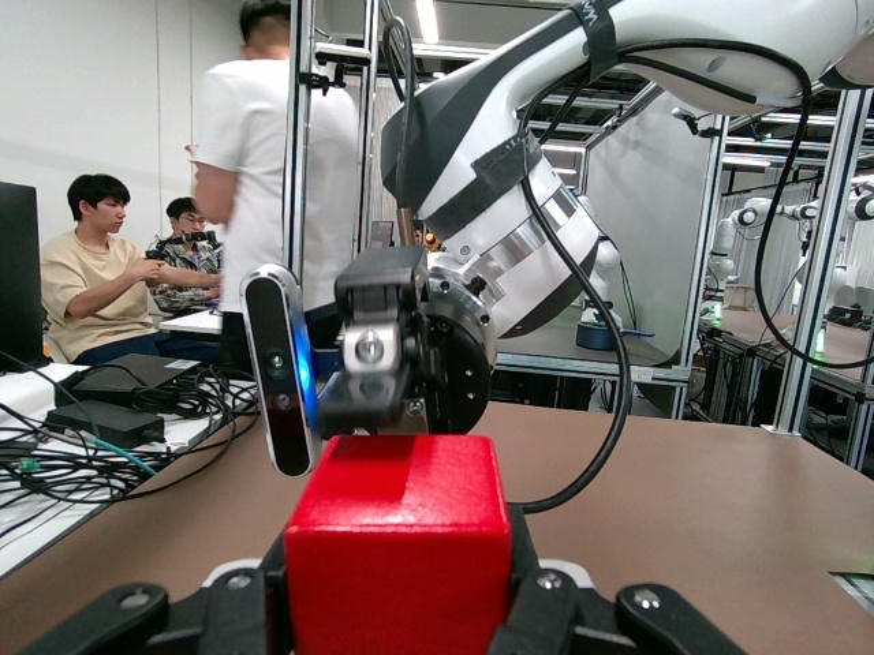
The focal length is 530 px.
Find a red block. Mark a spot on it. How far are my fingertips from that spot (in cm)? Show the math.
Where the fingertips would meet: pixel (408, 533), depth ≈ 16.4 cm
Red block: pixel (399, 528), depth ≈ 11.0 cm
Forward = object depth - fingertip depth = 11.0 - 16.4 = -5.4 cm
Right of the fingertips ≈ 0.2 cm
Down from the fingertips ≈ -2.2 cm
Total distance = √(forward² + right² + down²) = √((-5.4)² + 0.2² + (-2.2)²) = 5.8 cm
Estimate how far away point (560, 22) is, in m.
0.318
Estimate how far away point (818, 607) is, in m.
0.601
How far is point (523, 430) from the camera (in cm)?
111.4
